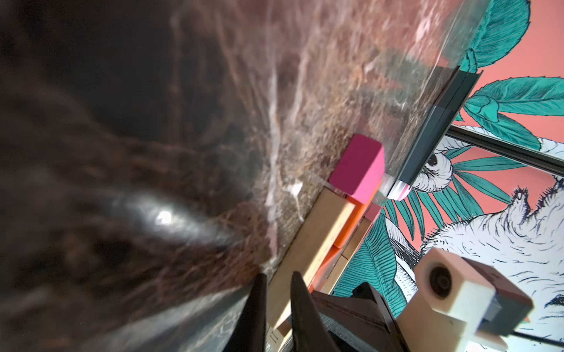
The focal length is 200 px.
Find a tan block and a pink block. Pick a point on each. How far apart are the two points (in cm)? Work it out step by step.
Tan block: at (332, 209), depth: about 9.9 cm
Pink block: at (357, 174), depth: about 9.7 cm
Offset in the image plane: about 2.0 cm
Depth offset = 9.9 - 9.7 = 0.2 cm
Total distance = sqrt(offset in the image plane^2 + depth offset^2) = sqrt(2.0^2 + 0.2^2) = 2.0 cm
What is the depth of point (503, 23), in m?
0.353
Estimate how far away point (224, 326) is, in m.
0.090
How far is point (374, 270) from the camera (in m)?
0.772
